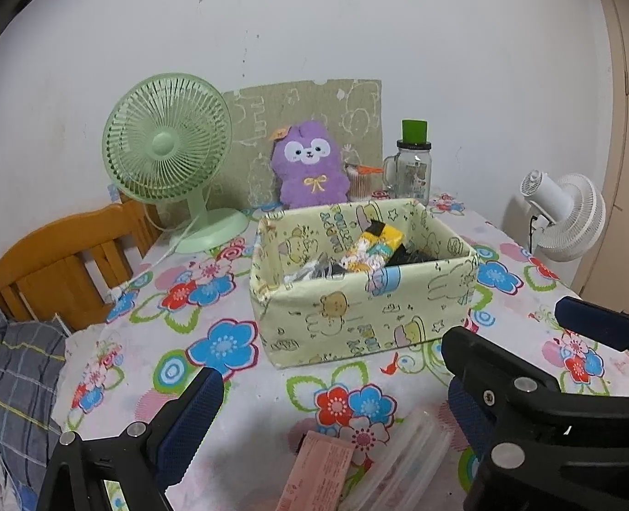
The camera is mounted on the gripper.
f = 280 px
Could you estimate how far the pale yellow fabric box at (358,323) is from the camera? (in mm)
225 millimetres.

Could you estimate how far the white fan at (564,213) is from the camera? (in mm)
553 millimetres.

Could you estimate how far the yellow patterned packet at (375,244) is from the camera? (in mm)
284 millimetres.

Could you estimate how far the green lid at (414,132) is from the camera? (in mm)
501 millimetres.

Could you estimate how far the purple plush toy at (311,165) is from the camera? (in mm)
528 millimetres.

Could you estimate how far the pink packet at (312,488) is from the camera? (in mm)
146 millimetres.

